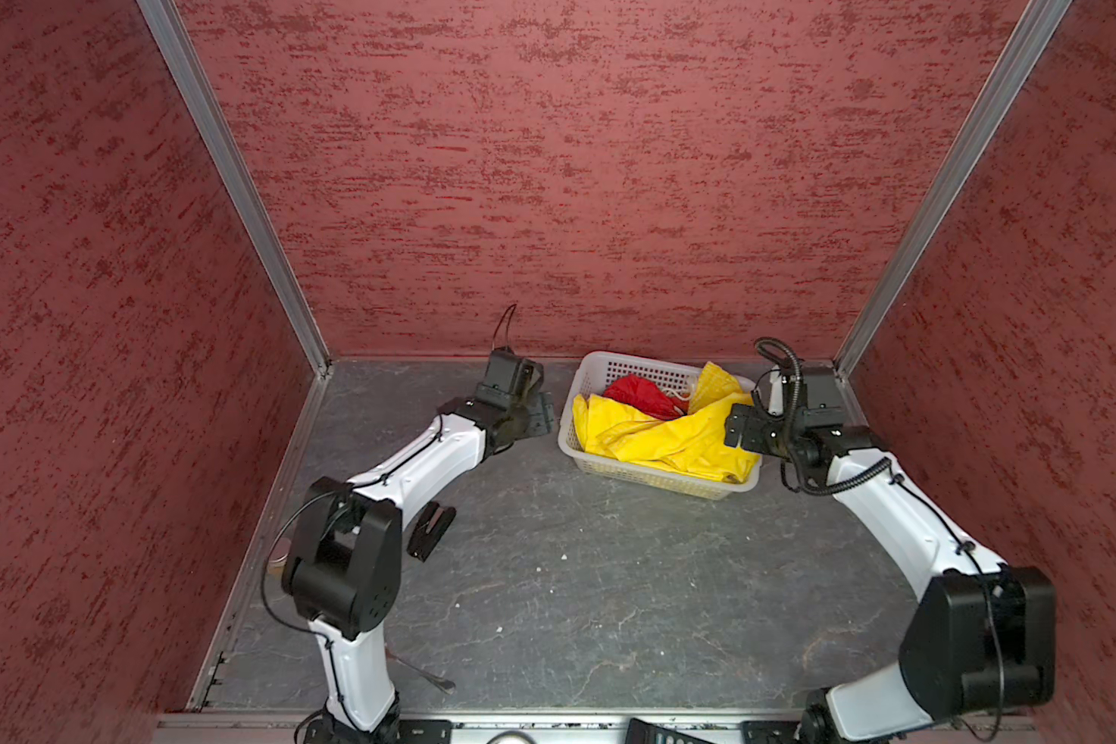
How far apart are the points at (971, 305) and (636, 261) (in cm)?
56.8
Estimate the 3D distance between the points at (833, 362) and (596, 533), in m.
0.734
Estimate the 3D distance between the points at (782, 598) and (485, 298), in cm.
78.9
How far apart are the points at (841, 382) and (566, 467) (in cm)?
69.5
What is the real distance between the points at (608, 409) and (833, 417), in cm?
39.8
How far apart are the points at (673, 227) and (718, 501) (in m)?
0.512
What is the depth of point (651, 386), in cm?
110.7
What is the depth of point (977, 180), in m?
0.900
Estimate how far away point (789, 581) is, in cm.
92.3
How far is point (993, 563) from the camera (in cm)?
46.5
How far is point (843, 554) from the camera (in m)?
0.960
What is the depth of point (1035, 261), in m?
0.789
